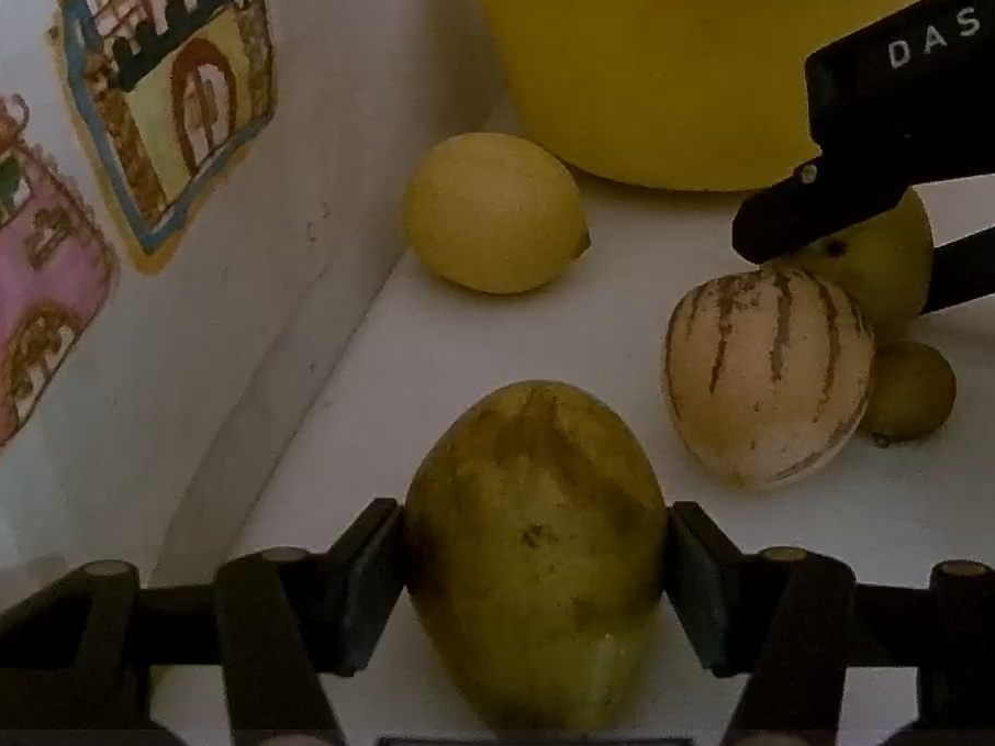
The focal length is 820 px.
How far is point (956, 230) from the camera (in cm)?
28.9
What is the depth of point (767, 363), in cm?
17.2
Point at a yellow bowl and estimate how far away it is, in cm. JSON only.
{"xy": [670, 78], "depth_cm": 26.9}
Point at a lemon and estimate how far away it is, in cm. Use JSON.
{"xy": [494, 215], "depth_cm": 25.2}
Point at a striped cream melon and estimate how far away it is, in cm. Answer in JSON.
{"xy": [769, 380], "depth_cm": 17.1}
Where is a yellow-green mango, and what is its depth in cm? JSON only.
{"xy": [535, 550], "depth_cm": 12.2}
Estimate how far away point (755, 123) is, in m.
0.28
